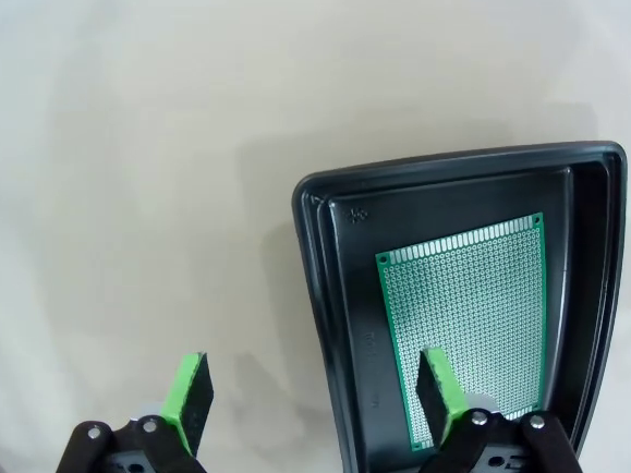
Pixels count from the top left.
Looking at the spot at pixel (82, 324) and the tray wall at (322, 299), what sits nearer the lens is the tray wall at (322, 299).
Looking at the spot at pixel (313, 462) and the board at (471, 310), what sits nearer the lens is the board at (471, 310).
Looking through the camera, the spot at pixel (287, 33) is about 13.8 cm away.
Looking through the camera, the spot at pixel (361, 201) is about 15.4 cm away.
